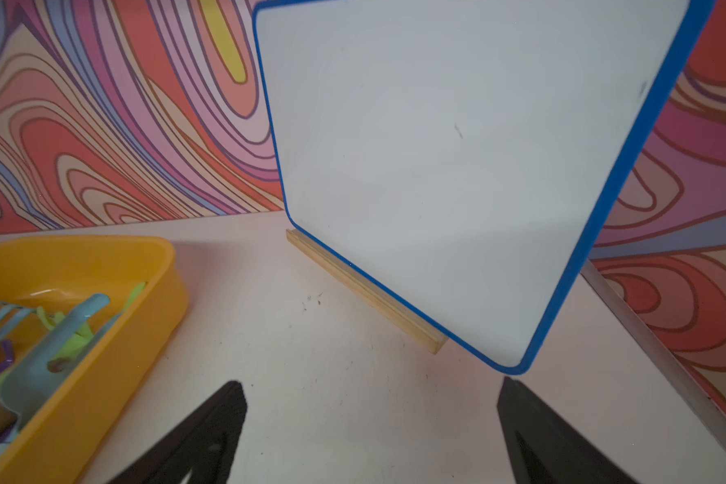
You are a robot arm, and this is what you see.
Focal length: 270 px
> One statement says the box near (124, 266) is right of the image centre; another says it is left. Which should be accepted, the second or the first?
the second
> Cropping away the half of the image with the part of the box near (124, 266), which half would be kept, right or left?
right
